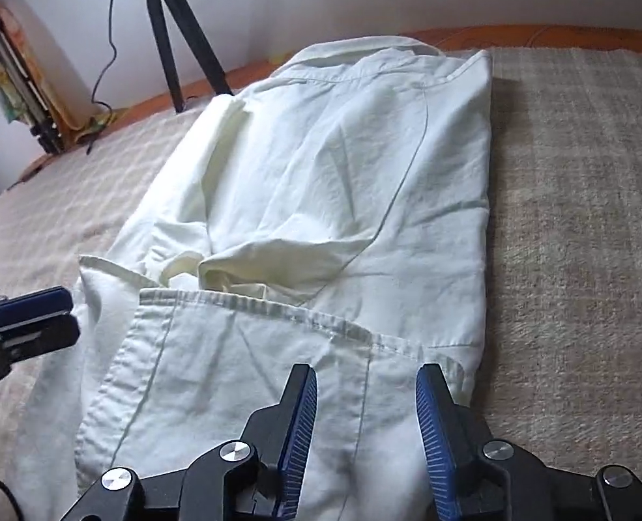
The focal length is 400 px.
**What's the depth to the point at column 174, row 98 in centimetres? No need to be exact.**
40 centimeters.

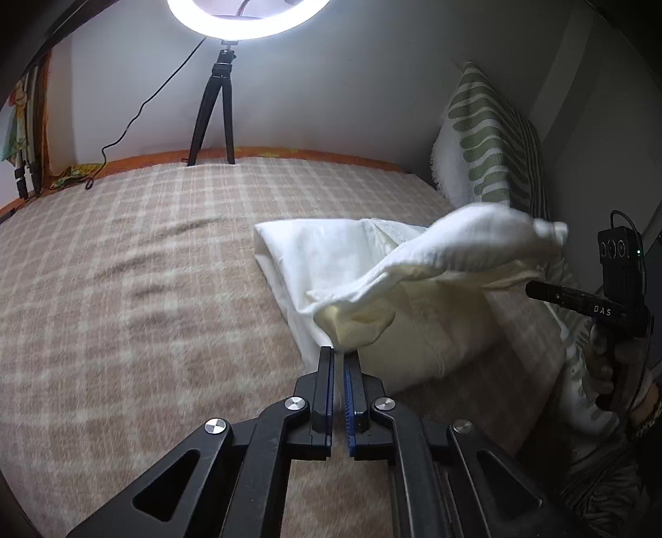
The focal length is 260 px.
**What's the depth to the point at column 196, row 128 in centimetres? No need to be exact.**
31 centimeters.

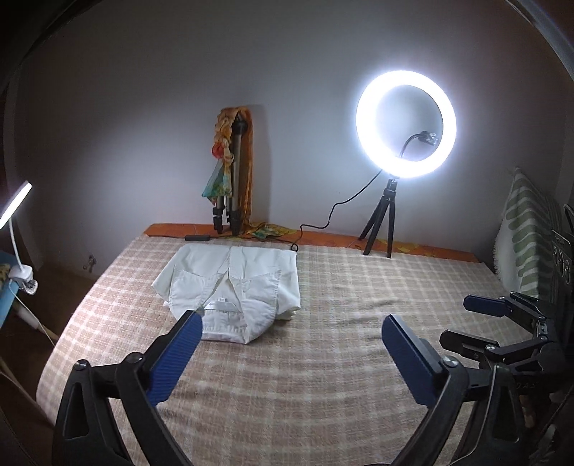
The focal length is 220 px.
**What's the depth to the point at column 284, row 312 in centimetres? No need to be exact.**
34 centimeters.

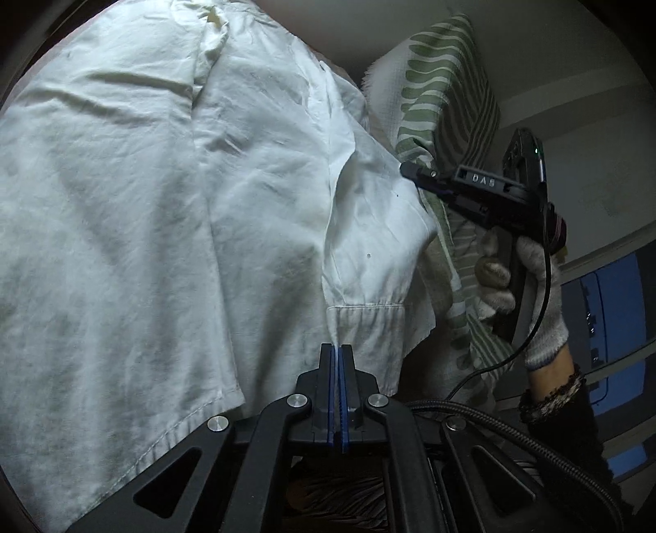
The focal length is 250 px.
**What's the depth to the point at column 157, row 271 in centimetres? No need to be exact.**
7 centimeters.

